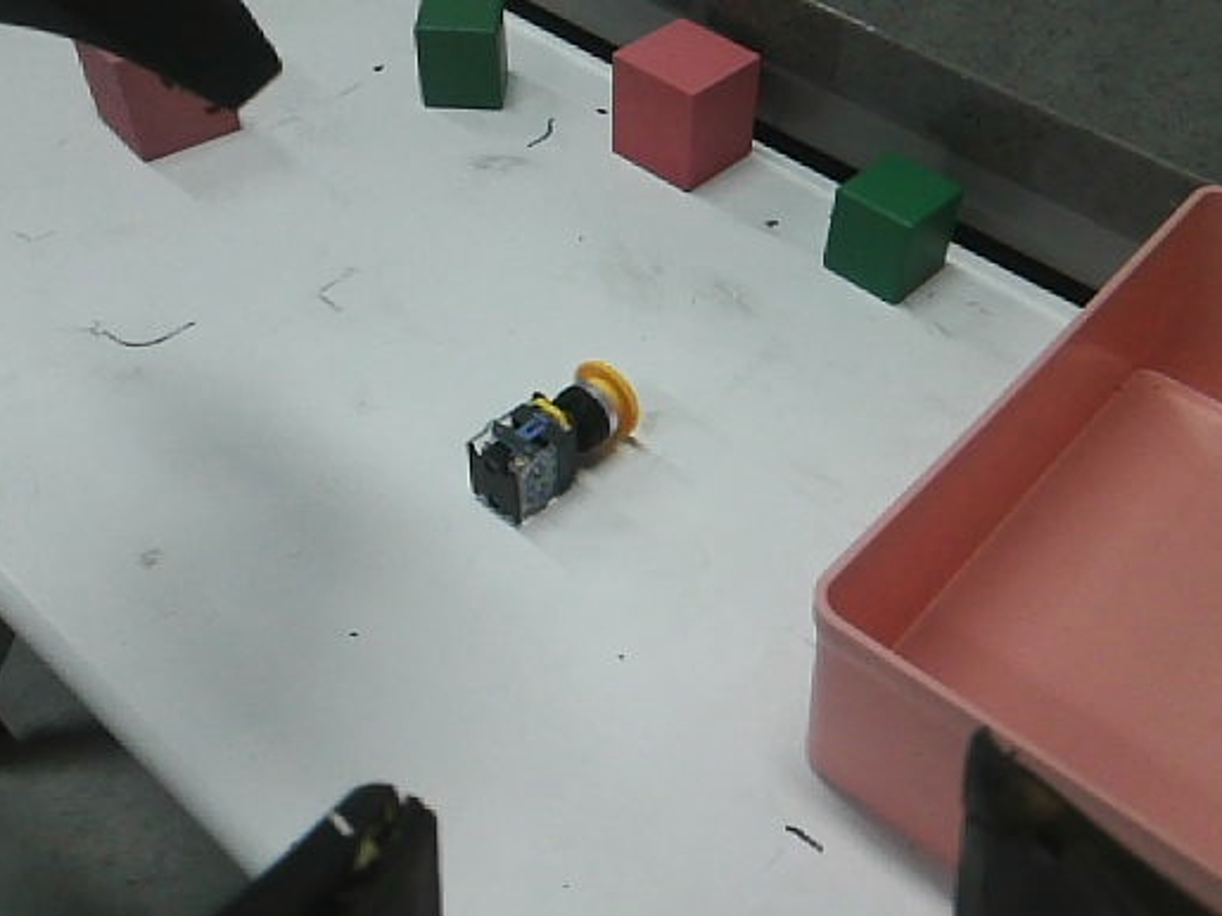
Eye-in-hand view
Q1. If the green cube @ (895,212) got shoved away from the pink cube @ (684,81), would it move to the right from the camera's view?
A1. yes

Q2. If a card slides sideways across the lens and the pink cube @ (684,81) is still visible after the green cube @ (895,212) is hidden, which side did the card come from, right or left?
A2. right

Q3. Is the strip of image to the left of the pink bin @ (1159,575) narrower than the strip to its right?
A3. no

